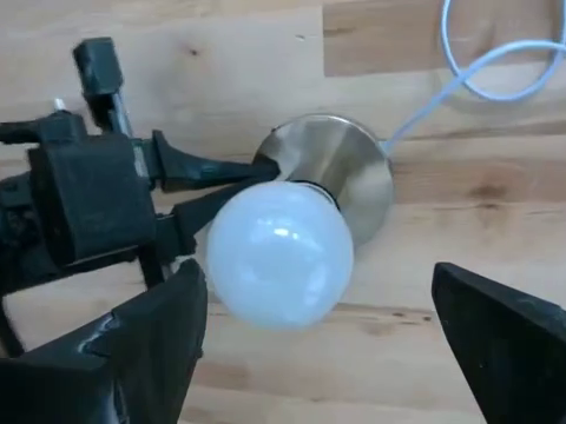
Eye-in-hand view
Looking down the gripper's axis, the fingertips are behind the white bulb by 31 millimetres.
